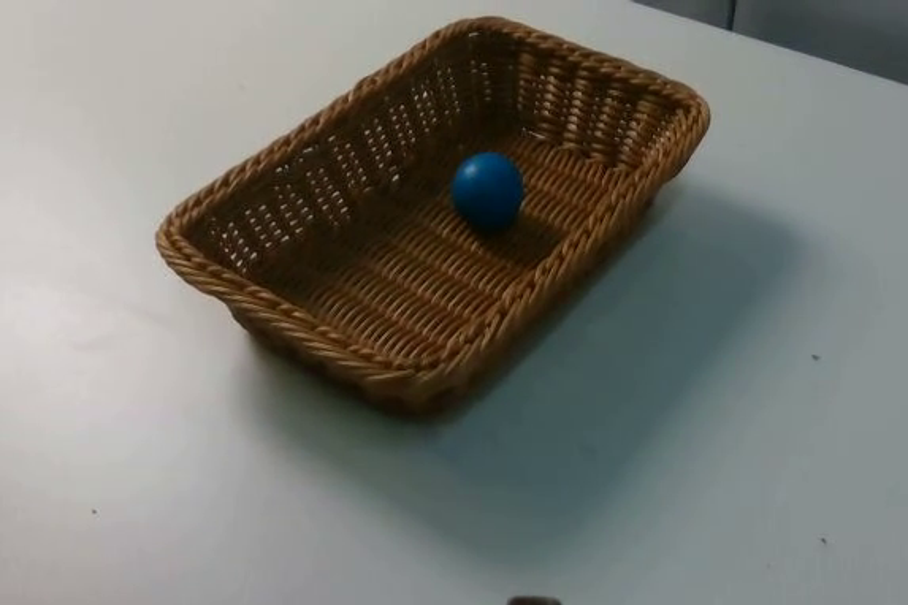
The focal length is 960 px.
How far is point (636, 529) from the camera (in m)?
0.459
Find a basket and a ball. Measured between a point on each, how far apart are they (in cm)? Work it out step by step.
Basket: at (333, 244), depth: about 58.1 cm
Ball: at (487, 189), depth: about 56.0 cm
Gap in the image plane: about 9.7 cm
Depth gap = 58.1 - 56.0 = 2.1 cm
Distance = sqrt(gap in the image plane^2 + depth gap^2) = sqrt(9.7^2 + 2.1^2) = 9.9 cm
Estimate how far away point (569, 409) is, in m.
0.508
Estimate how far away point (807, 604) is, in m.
0.433
